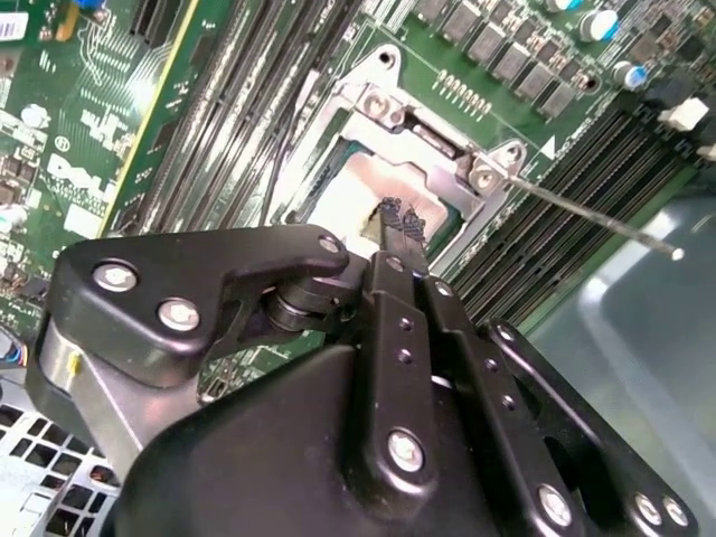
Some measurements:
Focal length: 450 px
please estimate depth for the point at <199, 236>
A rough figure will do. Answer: roughly 9 centimetres
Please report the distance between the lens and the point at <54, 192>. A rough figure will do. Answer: roughly 17 centimetres
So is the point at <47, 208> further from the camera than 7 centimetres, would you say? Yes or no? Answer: yes
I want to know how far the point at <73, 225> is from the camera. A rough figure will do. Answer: roughly 18 centimetres
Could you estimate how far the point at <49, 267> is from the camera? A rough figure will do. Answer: roughly 19 centimetres
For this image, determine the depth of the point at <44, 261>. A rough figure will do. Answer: roughly 19 centimetres
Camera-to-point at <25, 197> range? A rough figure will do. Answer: roughly 17 centimetres
